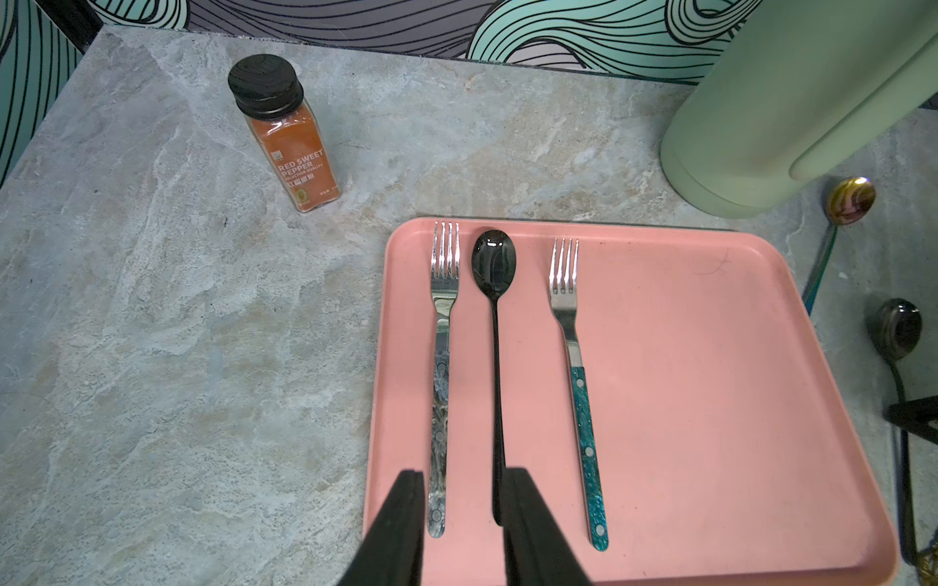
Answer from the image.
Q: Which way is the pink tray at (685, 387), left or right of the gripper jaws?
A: Right, that's it.
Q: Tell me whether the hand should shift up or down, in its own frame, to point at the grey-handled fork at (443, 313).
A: The gripper should go down.
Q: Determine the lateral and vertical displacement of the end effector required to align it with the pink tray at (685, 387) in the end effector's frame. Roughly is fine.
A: You'd move 18 centimetres right and 10 centimetres down.
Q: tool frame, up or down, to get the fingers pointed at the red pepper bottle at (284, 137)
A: It's up in the gripper's frame.
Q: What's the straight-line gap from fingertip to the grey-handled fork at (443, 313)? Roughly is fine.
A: About 18 centimetres straight-line.
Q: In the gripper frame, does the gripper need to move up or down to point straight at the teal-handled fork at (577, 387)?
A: The gripper should go down.
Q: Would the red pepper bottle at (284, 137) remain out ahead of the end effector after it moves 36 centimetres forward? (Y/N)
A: N.
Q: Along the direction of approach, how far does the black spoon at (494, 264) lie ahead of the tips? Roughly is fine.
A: 20 centimetres or so.
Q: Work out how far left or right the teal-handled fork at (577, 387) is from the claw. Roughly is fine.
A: Around 9 centimetres right.
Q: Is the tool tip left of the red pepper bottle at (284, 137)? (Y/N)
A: N.
